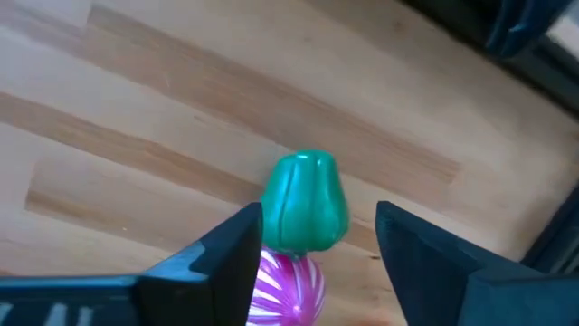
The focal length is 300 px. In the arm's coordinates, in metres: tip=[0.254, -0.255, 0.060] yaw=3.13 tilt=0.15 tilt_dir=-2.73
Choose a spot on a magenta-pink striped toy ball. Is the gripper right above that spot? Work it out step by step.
Magenta-pink striped toy ball: at (288, 298)
Where the gripper would land: (305, 184)
Offset right in the image ≈ -0.009 m
Offset up in the image ≈ -0.060 m
Image right, in the arm's axes = (cos(yaw), sin(yaw)) = (cos(3.13), sin(3.13)) = (-1.000, 0.012)
Image up, in the arm's axes = (-sin(yaw), cos(yaw)) = (-0.012, -1.000)
Move = offset right × image right + offset up × image up = -0.009 × (-1.000, 0.012) + (-0.060) × (-0.012, -1.000) = (0.010, 0.060) m
Goal = tip + move = (0.254, -0.255) + (0.010, 0.060) = (0.264, -0.195) m
Distance to move = √(0.010² + 0.060²) = 0.061 m
Lined up (within 0.02 m)? 0.061 ≥ 0.02, so no
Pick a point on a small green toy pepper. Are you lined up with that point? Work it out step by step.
Small green toy pepper: at (306, 220)
Where the gripper would land: (305, 184)
Offset right in the image ≈ -0.001 m
Offset up in the image ≈ -0.015 m
Image right, in the arm's axes = (cos(yaw), sin(yaw)) = (cos(3.13), sin(3.13)) = (-1.000, 0.012)
Image up, in the arm's axes = (-sin(yaw), cos(yaw)) = (-0.012, -1.000)
Move = offset right × image right + offset up × image up = -0.001 × (-1.000, 0.012) + (-0.015) × (-0.012, -1.000) = (0.001, 0.015) m
Goal = tip + move = (0.254, -0.255) + (0.001, 0.015) = (0.255, -0.240) m
Distance to move = √(0.001² + 0.015²) = 0.015 m
Lined up (within 0.02 m)? 0.015 < 0.02, so yes
